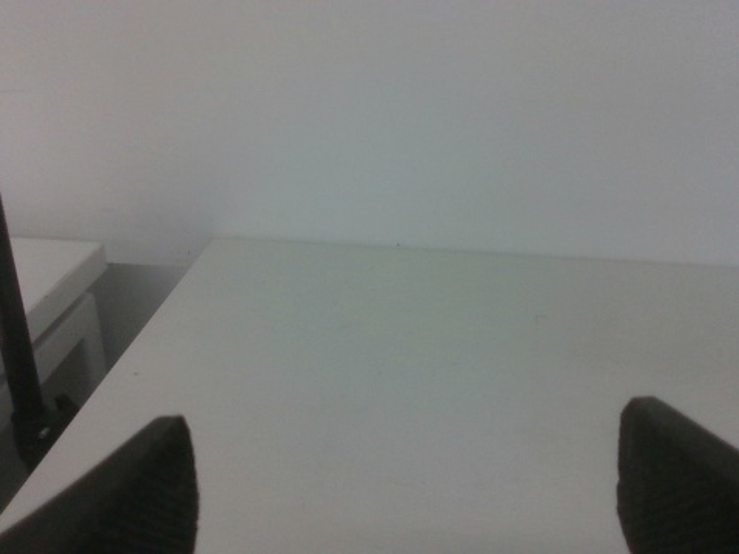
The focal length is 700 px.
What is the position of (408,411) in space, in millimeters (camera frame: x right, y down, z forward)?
(25, 84, 434)

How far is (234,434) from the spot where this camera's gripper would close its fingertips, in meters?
0.314

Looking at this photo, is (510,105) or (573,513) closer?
(573,513)

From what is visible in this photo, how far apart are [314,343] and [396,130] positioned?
21.8 cm

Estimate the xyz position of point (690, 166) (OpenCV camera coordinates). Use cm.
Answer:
(27.9, -9.6, 59.8)

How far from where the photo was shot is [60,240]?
710mm

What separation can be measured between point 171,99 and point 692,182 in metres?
0.465

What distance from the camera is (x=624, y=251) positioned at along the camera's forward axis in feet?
2.096

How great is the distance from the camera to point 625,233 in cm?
63.1

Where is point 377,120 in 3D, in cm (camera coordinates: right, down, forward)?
(0.8, -13.8, 61.4)

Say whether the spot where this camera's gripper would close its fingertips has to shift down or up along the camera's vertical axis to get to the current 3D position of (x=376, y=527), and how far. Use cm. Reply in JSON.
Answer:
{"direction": "down", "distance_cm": 9.5}

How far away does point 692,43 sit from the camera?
55.5 centimetres

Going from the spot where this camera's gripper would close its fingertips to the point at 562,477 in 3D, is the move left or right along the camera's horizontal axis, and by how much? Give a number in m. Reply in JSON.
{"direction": "right", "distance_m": 0.097}

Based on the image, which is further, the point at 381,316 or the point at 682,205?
the point at 682,205

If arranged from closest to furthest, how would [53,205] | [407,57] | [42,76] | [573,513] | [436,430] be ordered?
[573,513], [436,430], [407,57], [42,76], [53,205]

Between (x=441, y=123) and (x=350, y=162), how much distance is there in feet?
0.294

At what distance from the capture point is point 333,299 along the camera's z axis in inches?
22.60

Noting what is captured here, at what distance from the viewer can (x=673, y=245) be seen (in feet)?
2.069

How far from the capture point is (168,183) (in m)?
0.668

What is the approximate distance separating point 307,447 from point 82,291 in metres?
0.334

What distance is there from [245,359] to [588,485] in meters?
0.241

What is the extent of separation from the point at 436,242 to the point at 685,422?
558mm

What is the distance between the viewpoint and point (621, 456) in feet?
0.382

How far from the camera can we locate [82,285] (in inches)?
25.05

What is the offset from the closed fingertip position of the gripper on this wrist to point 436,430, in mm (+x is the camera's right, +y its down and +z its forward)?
(32, 63, 298)

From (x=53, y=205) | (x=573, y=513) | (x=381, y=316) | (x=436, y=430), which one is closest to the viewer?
(x=573, y=513)
